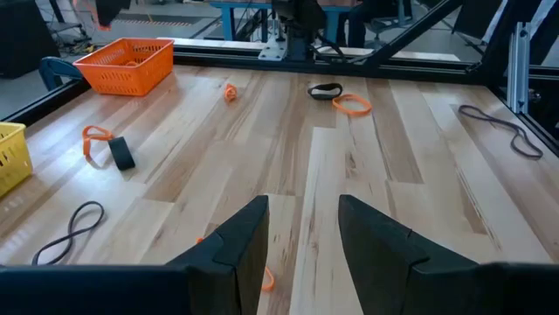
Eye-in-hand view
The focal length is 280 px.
Input: Whether the yellow basket located at (16, 167) is to the gripper's right. (Y/N)
Output: N
Input: Compute the distance along the gripper's forward axis from the finger tips to the yellow basket located at (16, 167).
Output: approx. 18.4 centimeters
